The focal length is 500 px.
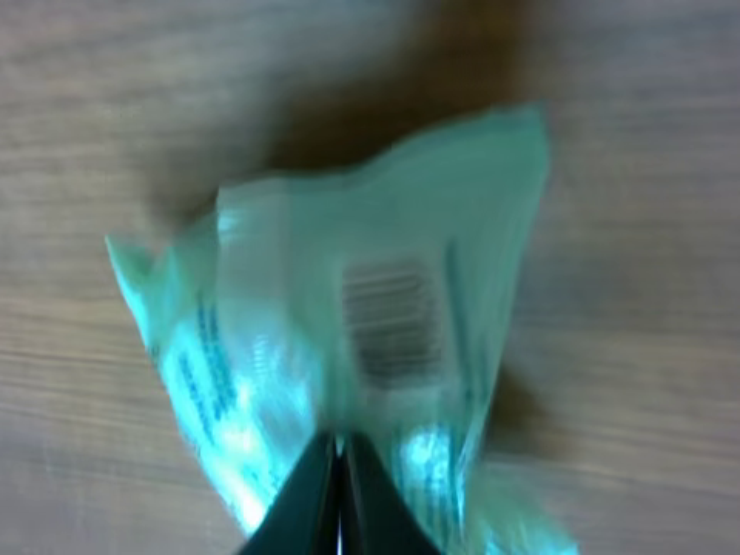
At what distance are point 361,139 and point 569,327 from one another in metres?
0.067

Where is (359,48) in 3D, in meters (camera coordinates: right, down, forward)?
(-0.002, -0.042, 0.091)

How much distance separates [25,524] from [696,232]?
0.293m

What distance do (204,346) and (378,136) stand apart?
53 mm

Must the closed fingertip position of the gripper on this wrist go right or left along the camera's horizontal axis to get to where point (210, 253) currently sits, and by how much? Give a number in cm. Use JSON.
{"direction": "left", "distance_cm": 2.4}

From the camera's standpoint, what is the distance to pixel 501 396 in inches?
5.45

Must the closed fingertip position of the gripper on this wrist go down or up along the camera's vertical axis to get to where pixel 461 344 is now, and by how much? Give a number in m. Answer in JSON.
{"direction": "up", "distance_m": 0.023}

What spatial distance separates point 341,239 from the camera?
0.285 ft

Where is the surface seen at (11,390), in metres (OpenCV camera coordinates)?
(-0.126, 0.040, 0.166)

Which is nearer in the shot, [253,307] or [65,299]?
[253,307]

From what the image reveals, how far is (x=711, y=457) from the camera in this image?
143 millimetres

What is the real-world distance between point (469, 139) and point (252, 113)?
4.3 centimetres

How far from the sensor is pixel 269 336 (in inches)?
3.43

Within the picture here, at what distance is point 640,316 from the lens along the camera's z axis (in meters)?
0.119

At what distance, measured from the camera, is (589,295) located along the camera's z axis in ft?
0.383

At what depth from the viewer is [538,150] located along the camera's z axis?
93 millimetres

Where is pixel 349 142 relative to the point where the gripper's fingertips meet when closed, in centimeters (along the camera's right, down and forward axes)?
(0.2, -6.2, 0.7)

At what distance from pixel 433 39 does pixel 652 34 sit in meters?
0.036

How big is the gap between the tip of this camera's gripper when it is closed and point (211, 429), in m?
0.025

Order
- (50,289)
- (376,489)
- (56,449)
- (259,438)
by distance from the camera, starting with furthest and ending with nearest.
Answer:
(56,449) > (50,289) > (259,438) > (376,489)

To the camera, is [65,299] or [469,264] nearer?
[469,264]

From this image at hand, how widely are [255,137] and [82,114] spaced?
0.127ft

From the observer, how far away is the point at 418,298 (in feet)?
0.279

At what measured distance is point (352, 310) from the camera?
0.281 ft

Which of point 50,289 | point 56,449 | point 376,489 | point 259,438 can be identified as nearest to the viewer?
point 376,489

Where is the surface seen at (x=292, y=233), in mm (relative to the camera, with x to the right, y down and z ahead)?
(-14, -8, 89)
